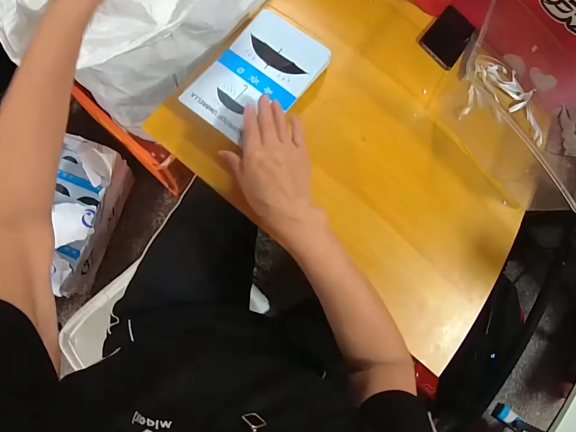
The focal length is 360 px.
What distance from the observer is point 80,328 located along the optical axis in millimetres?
571

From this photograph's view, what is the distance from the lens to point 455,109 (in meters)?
0.543

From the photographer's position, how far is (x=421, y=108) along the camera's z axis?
53.6cm

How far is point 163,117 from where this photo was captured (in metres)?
0.467

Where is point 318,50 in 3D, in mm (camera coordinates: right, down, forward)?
(52, -231, 467)

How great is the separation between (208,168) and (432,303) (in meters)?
0.399

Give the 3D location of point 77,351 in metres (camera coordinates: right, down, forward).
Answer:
(-0.388, 0.277, 0.564)

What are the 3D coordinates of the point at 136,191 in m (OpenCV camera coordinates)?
(-0.438, -0.068, 0.964)

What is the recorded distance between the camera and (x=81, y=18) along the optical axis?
0.209 metres

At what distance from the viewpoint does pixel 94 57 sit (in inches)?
13.37

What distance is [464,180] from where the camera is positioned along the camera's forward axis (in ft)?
1.740

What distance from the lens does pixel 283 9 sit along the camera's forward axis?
0.521 metres

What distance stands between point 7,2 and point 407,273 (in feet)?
2.229

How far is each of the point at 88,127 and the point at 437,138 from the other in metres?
0.979

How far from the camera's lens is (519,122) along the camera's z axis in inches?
22.79
